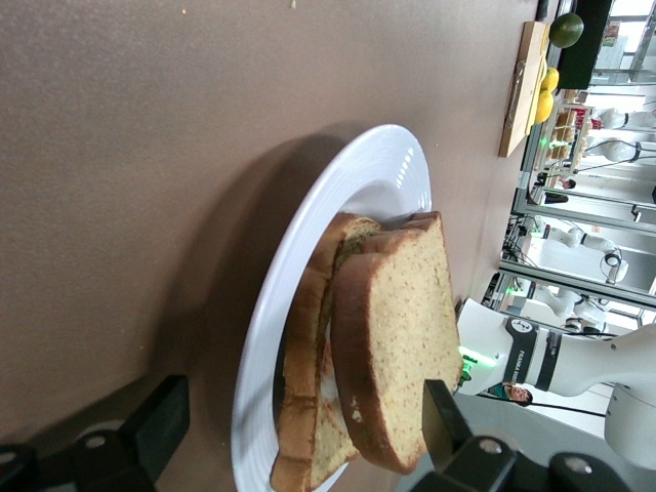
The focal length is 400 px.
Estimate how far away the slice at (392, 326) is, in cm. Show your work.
Actual size ≈ 12.1 cm
Endpoints: (379, 234), (413, 469)
Size in the image = √((413 − 379)² + (469 − 234)²) = 237 px
Distance from the camera = focal length × actual size ÷ size in the image = 400 × 12.1 ÷ 237 = 20.4 cm
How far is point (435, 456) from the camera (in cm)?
13.2
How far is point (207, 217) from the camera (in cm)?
15.1
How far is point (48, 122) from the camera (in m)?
0.097
